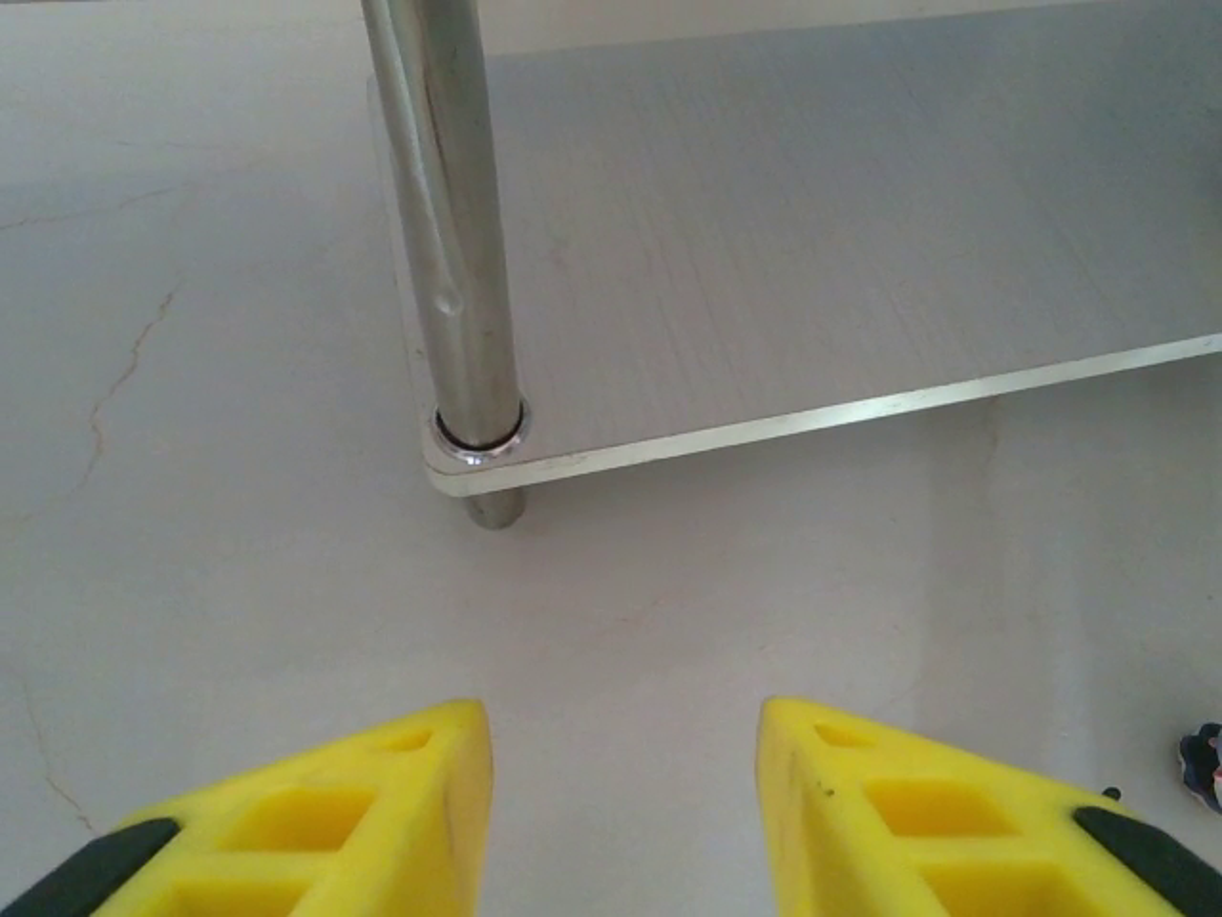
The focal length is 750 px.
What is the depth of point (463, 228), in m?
0.155
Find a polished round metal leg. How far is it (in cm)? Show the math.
Position in the image: (493, 511)
Endpoints: (470, 515), (523, 505)
Size in pixels = √((523 - 470)² + (515 - 505)²) = 54 px
Real size ≈ 2.0 cm
Depth = focal length × real size / size in pixels = 750 × 2.0 / 54 = 27.8 cm
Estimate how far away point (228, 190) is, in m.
0.364
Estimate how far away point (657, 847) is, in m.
0.243
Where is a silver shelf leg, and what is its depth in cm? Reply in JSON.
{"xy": [426, 46], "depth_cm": 12.0}
